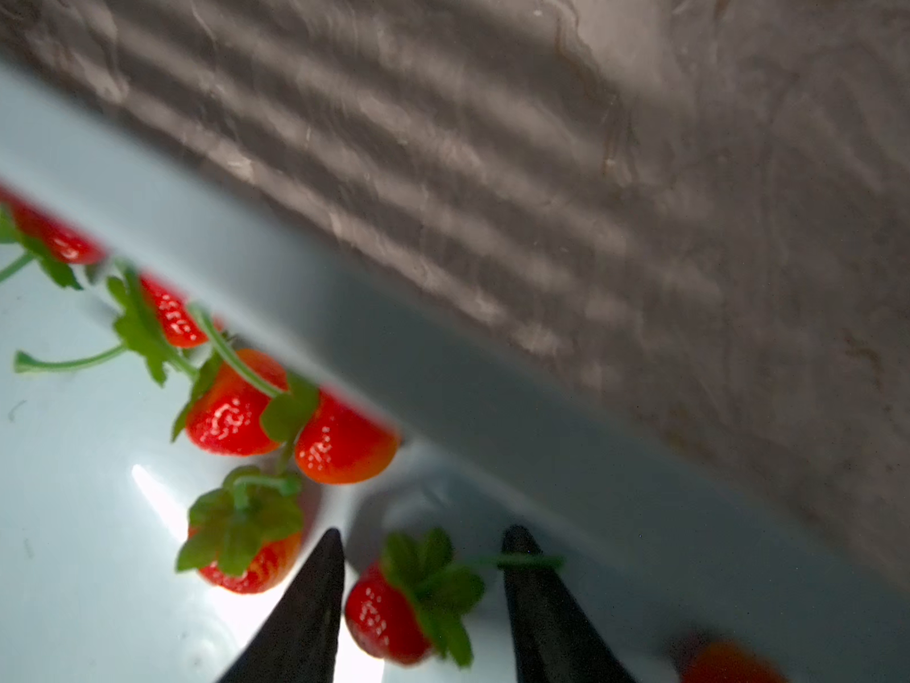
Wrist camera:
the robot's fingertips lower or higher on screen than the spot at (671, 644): higher
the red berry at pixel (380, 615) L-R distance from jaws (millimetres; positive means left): 11
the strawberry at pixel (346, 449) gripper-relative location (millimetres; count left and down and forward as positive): [19, -30, 2]
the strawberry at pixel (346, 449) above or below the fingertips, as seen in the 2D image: above
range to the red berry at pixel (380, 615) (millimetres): 87
